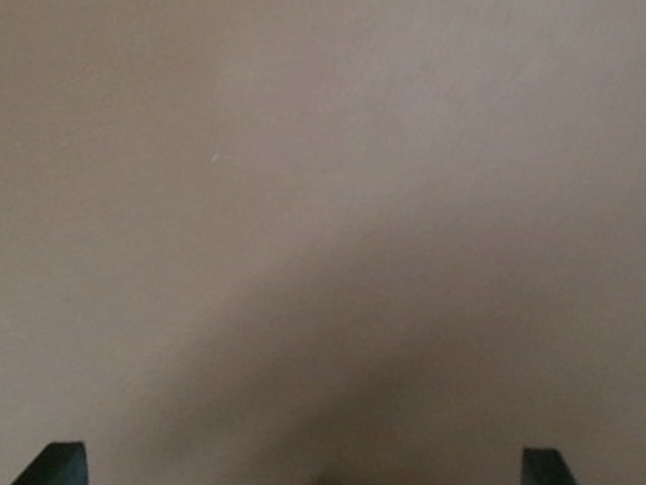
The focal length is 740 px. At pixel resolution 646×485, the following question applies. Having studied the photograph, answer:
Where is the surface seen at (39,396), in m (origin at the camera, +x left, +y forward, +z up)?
(0.154, 0.414, -0.083)

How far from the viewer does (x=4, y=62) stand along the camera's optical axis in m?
0.400

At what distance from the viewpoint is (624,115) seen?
14.02 inches

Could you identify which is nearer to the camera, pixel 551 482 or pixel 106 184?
pixel 551 482

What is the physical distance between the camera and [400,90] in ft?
1.218

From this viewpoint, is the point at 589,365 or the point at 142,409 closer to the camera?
the point at 589,365

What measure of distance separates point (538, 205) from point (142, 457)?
0.248 meters

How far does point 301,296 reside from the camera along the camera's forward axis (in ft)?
1.275

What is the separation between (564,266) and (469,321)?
5.6cm

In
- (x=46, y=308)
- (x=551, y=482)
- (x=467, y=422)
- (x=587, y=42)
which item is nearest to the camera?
(x=551, y=482)

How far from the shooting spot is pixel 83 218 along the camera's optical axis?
40.1 cm

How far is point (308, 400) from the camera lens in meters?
0.393

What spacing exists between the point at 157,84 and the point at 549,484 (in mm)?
314

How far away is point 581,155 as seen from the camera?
361 millimetres

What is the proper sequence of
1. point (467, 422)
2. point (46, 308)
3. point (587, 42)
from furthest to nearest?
1. point (46, 308)
2. point (467, 422)
3. point (587, 42)

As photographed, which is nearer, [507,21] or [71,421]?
[507,21]

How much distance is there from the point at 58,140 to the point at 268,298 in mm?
141

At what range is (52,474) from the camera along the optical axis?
0.140 meters

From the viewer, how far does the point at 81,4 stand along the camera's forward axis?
391mm

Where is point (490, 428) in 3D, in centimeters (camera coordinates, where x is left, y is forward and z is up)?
(-8.6, 38.1, -9.5)

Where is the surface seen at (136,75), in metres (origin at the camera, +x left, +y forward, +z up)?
(0.098, 0.390, 0.088)

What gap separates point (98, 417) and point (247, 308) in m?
0.102

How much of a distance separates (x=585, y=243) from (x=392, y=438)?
141 millimetres
